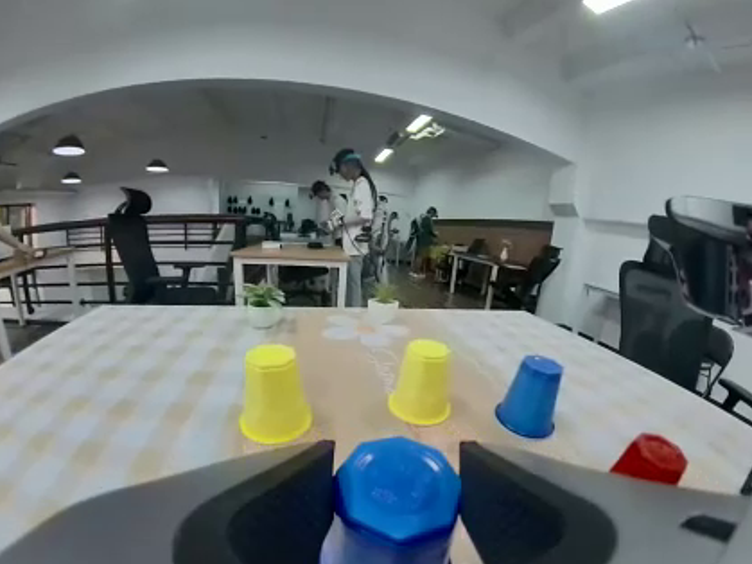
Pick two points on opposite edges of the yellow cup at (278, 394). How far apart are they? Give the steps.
True span: about 5.4 cm
Endpoints: (244, 394), (304, 394)
Span in pixels = 304 - 244 = 60 px
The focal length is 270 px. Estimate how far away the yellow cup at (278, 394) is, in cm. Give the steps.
Distance from the camera = focal length * true span / span in pixels = 270 * 5.4 / 60 = 24.3 cm
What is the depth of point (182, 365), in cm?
32.4
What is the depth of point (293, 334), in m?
0.479
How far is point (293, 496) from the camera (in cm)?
6.9
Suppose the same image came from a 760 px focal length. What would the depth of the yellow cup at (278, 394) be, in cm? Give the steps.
Distance from the camera = focal length * true span / span in pixels = 760 * 5.4 / 60 = 68.4 cm
